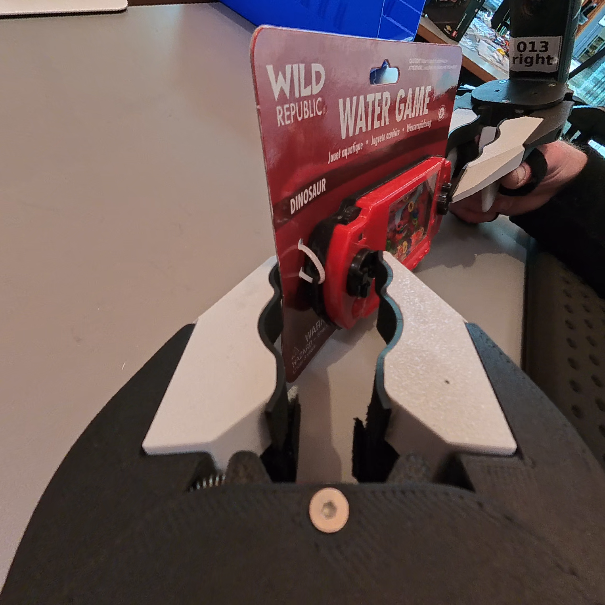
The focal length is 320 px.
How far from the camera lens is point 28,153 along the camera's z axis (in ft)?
0.681

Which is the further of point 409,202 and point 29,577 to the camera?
point 409,202

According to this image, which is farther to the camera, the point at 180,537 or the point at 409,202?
the point at 409,202

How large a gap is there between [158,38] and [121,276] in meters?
0.293

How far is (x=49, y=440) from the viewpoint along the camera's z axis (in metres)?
0.140

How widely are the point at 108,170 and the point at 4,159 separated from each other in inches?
1.97

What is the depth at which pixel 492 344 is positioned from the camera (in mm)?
81

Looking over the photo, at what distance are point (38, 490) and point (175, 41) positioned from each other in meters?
0.397

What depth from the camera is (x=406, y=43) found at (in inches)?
5.23

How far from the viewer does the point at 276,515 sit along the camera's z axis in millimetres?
51

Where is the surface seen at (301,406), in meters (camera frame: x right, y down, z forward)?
(0.002, 0.055, 0.177)

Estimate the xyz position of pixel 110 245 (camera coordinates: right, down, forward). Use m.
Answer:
(-0.107, -0.034, 0.192)

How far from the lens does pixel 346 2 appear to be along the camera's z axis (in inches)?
13.59

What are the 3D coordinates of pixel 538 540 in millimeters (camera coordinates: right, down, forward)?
(34, 34, 45)

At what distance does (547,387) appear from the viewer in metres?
0.218

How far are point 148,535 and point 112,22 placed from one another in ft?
1.420

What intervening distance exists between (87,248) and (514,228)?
0.419 m

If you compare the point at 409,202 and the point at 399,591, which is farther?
the point at 409,202

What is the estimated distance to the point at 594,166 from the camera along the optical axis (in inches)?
10.96

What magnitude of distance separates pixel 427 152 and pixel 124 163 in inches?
7.96

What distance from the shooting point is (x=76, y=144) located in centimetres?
22.2
